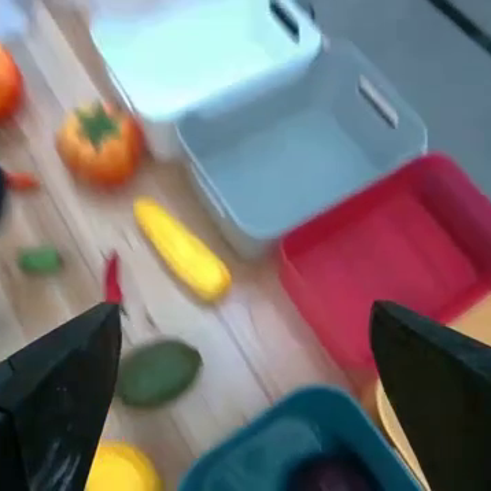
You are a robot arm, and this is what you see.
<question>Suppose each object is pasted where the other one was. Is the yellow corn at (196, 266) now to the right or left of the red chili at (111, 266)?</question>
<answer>left</answer>
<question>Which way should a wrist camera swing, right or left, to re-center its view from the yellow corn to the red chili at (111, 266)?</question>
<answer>left</answer>
